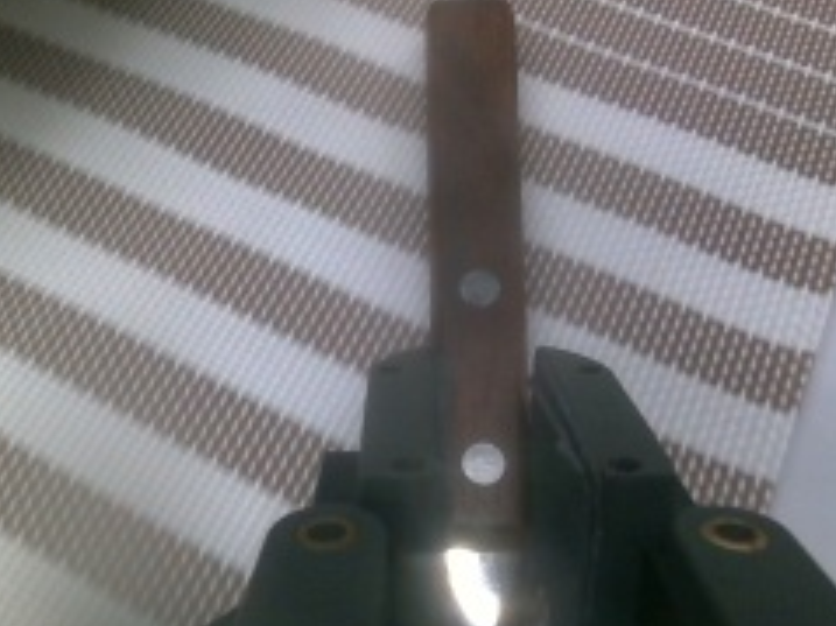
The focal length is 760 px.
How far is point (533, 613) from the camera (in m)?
0.083
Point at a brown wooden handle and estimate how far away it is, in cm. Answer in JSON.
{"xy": [470, 22], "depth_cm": 10.5}
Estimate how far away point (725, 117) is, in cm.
13.5
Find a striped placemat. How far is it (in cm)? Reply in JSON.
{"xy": [54, 271], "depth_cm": 12.4}
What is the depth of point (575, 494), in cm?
7.2
